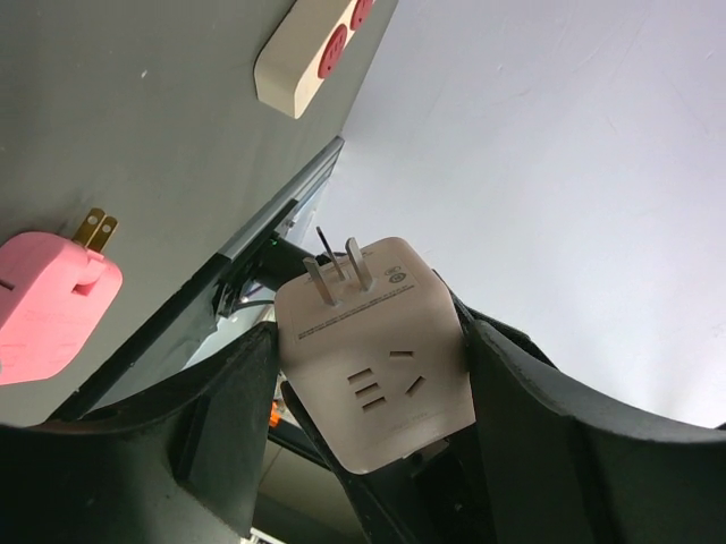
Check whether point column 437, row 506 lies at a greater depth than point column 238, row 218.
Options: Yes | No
No
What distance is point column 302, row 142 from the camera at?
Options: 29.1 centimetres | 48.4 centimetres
48.4 centimetres
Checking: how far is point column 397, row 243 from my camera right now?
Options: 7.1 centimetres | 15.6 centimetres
15.6 centimetres
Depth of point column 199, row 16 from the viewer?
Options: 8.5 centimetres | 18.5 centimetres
18.5 centimetres
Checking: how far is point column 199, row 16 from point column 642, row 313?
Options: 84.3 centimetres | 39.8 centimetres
84.3 centimetres
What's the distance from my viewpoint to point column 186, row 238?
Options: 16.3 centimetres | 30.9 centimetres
30.9 centimetres
